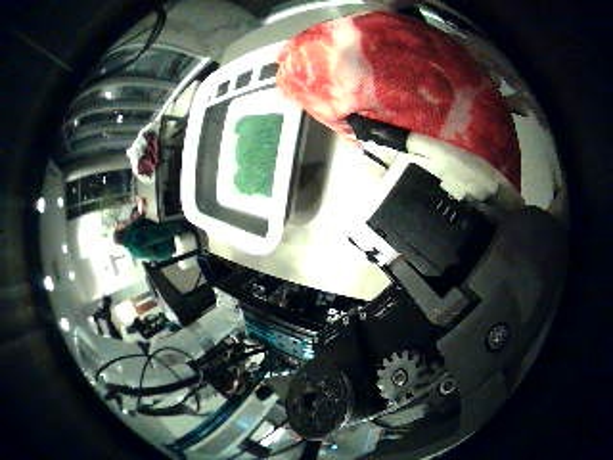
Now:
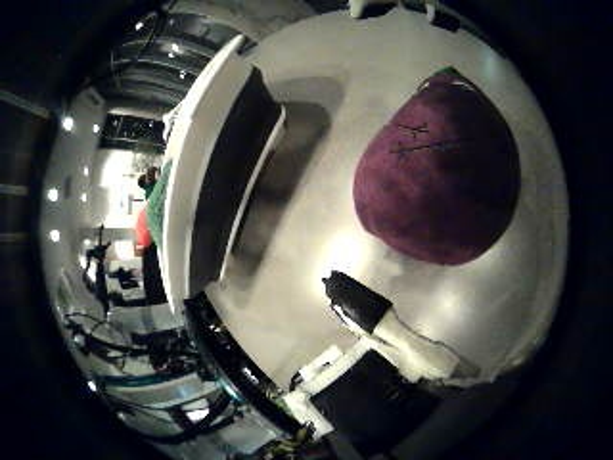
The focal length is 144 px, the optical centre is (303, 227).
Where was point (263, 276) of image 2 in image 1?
[331, 191]
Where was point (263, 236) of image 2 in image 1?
[321, 163]
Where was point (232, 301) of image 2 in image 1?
[301, 241]
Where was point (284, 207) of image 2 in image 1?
[332, 138]
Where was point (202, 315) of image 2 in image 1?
[257, 298]
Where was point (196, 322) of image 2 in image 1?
[257, 306]
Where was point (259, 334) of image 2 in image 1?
[340, 248]
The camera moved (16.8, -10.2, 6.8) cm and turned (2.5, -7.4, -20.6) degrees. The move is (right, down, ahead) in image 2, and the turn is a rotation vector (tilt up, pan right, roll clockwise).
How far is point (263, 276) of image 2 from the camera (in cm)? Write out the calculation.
Match in image 1: (331, 191)
Lens distortion: small
Corrected for the turn = (331, 191) rotated by (-2.5, 7.4, 20.6) degrees = (360, 212)
Parallax in x = 360 - 263 = 97 px
Pixels from centre = 360 - 303 = 57 px
Depth = (focal length * move right - pixels from centre * move ahead) / parallax = (144 * 16.8 - 57 * 6.8) / 97 = (2419.2 - 387.6) / 97 = 2031.6 / 97 = 20.9 cm
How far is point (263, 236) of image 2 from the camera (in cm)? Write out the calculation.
Match in image 1: (321, 163)
Lens distortion: small
Corrected for the turn = (321, 163) rotated by (-2.5, 7.4, 20.6) degrees = (360, 182)
Parallax in x = 360 - 263 = 97 px
Pixels from centre = 360 - 303 = 57 px
Depth = (focal length * move right - pixels from centre * move ahead) / parallax = (144 * 16.8 - 57 * 6.8) / 97 = (2419.2 - 387.6) / 97 = 2031.6 / 97 = 20.9 cm
